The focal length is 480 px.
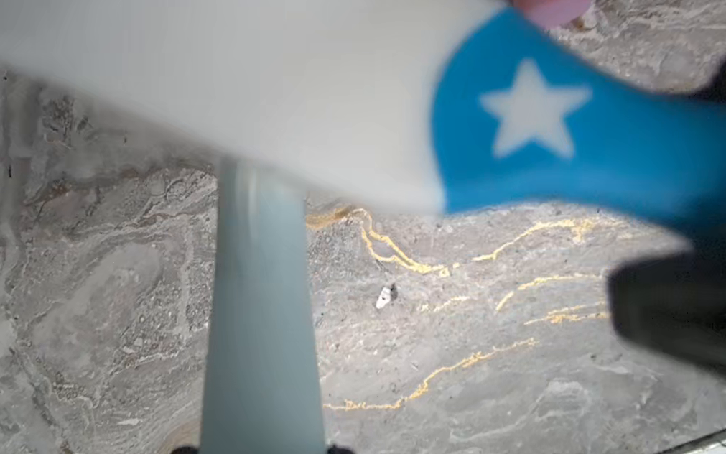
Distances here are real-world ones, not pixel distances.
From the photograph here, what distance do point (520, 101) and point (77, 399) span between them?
263 mm

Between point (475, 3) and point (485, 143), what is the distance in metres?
0.02

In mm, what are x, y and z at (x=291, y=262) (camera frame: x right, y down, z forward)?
(-14, 6, 90)

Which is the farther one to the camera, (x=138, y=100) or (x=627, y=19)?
(x=627, y=19)

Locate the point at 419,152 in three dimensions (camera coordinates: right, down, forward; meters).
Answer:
(0.007, -0.010, 0.069)

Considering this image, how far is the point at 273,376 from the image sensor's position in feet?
0.27

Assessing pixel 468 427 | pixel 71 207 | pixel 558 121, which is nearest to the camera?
pixel 558 121

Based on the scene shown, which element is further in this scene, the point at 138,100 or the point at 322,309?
the point at 322,309

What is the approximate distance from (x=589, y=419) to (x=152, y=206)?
0.778 ft

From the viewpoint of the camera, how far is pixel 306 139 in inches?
2.74

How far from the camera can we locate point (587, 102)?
67mm

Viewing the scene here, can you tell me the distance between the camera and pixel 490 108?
0.07 meters

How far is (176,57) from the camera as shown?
67 mm

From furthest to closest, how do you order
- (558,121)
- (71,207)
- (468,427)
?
1. (468,427)
2. (71,207)
3. (558,121)

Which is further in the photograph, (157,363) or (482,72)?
(157,363)

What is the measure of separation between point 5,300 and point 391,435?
0.21 m

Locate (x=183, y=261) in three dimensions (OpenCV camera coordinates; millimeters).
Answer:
(-90, 16, 230)

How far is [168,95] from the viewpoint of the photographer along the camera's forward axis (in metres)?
0.07

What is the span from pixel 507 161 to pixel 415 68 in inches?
0.67

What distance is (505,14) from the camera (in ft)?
0.24

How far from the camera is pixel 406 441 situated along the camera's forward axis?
25.9 cm

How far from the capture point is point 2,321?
225 mm
